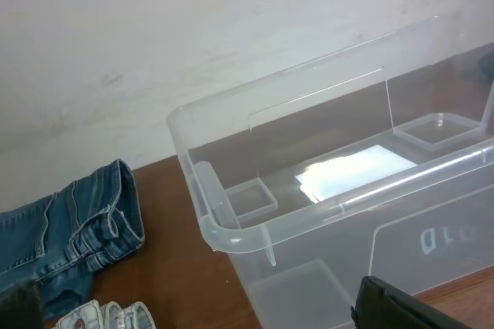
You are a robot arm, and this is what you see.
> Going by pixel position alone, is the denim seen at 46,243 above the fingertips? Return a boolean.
true
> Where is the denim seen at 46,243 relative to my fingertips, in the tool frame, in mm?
left: 196, then down: 177, then forward: 259
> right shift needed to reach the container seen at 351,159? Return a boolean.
true
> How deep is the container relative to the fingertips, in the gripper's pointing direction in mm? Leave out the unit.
335
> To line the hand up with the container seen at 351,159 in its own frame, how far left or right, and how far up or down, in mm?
right: 201, then down: 94
